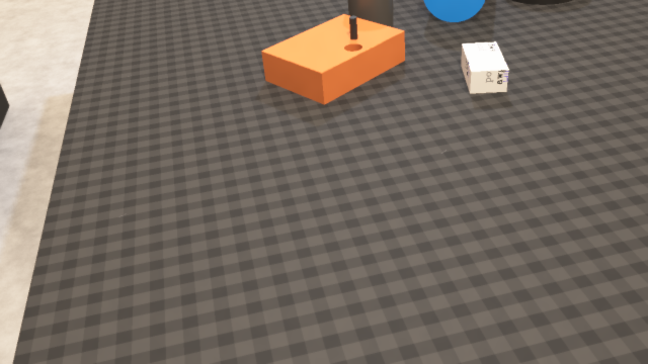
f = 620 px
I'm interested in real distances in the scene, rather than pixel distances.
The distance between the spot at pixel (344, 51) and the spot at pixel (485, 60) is 128 mm.
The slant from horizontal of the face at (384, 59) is 90 degrees.
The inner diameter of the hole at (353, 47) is 18 mm.
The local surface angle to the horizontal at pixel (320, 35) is 0 degrees.
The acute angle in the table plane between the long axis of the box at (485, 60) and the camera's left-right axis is 87 degrees.
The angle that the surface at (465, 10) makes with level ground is 90 degrees.
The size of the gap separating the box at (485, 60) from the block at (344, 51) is 57 mm.
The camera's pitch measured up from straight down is 55 degrees.
